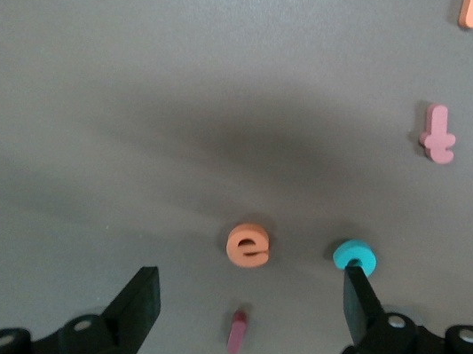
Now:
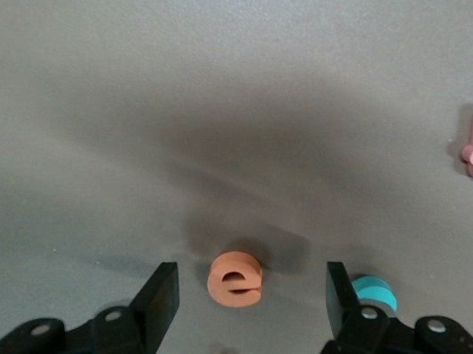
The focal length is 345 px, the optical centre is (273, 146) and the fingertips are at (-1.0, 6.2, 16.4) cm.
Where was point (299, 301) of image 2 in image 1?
[299, 261]
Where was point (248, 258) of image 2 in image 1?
[258, 228]
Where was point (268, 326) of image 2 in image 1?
[276, 283]
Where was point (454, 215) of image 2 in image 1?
[417, 188]
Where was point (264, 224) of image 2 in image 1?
[269, 201]
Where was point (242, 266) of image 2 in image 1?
[253, 234]
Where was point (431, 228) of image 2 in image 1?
[401, 200]
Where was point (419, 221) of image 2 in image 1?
[390, 195]
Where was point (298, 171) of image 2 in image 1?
[294, 160]
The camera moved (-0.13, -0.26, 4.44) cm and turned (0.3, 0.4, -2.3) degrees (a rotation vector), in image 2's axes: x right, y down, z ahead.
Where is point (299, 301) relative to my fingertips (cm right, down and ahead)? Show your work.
In image 1: (299, 261)
Lens distortion: small
Without the rotation = (299, 261) rotated by (-0.3, -0.4, 2.3) degrees = (292, 264)
Parallax in y = 264 - 301 = -37 px
Pixels from centre = 264 - 146 = 118 px
Depth = (focal length × move down - pixels from centre × move ahead) / parallax = (345 × (-0.26) - 118 × 4.44) / (-37) = (-89.7 - 523.92) / (-37) = -613.62 / (-37) = 16.6 cm
Right of the camera = (x - centre x) × depth / focal length = (299 - 273) × 16.6 / 345 = 1.3 cm
Down from the camera = (y - centre y) × depth / focal length = (301 - 146) × 16.6 / 345 = 7.5 cm
Offset = (right, down, depth) - fingertips = (1.3, 7.5, 16.6) - (-1.0, 6.2, 16.4) = (2.3, 1.3, 0.2) cm
Between the fingers? maybe
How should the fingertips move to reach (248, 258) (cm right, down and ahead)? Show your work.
In image 1: (258, 228)
Lens distortion: small
Without the rotation = (258, 228) rotated by (-0.3, -0.4, 2.3) degrees = (252, 229)
Parallax in y = 229 - 258 = -29 px
Pixels from centre = 229 - 146 = 83 px
Depth = (focal length × move down - pixels from centre × move ahead) / parallax = (345 × (-0.26) - 83 × 4.44) / (-29) = (-89.7 - 368.52) / (-29) = -458.22 / (-29) = 15.8 cm
Right of the camera = (x - centre x) × depth / focal length = (248 - 273) × 15.8 / 345 = -1.1 cm
Down from the camera = (y - centre y) × depth / focal length = (258 - 146) × 15.8 / 345 = 5.1 cm
Offset = (right, down, depth) - fingertips = (-1.1, 5.1, 15.8) - (-1.0, 6.2, 16.4) = (-0.1, -1.1, -0.6) cm
Between the fingers? maybe
